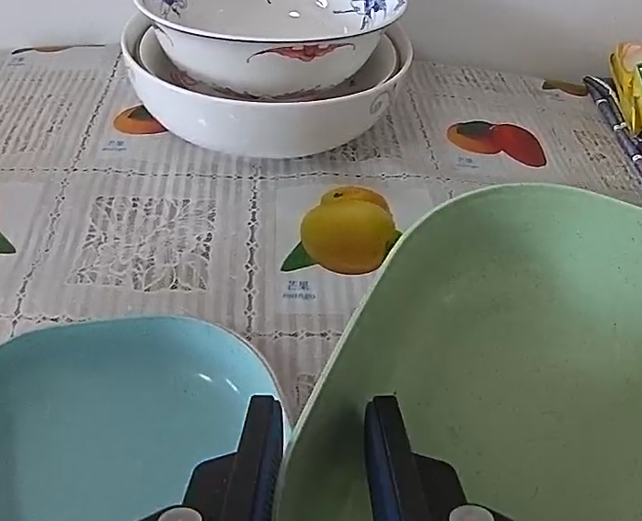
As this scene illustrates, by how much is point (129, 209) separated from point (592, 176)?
34.4cm

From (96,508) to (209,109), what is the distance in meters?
0.211

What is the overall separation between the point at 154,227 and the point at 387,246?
0.444 feet

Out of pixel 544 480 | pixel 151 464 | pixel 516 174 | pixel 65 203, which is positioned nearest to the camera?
pixel 544 480

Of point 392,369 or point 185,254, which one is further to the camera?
point 185,254

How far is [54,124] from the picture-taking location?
0.372m

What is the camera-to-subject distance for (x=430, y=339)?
14.5 centimetres

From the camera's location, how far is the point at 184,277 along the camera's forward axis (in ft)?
0.975

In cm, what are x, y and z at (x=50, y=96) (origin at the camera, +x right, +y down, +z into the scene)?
(-21.2, -12.9, 39.6)

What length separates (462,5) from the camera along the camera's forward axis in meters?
0.469

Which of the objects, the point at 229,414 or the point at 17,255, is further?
the point at 17,255

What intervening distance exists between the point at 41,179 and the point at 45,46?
19.3cm

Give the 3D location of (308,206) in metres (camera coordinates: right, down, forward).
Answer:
(-0.007, -0.032, 0.336)

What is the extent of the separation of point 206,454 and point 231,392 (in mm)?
30

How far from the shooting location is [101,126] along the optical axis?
37.5cm

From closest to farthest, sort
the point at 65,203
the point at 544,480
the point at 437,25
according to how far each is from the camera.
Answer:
the point at 544,480 < the point at 65,203 < the point at 437,25

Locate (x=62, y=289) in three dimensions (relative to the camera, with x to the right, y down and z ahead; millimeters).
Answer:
(-139, 15, 281)

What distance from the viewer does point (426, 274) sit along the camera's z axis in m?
0.145

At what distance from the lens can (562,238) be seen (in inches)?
6.04

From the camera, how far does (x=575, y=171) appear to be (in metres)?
0.412

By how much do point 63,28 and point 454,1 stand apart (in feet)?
1.155

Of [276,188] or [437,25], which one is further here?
[437,25]

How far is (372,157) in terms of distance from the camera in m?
0.381
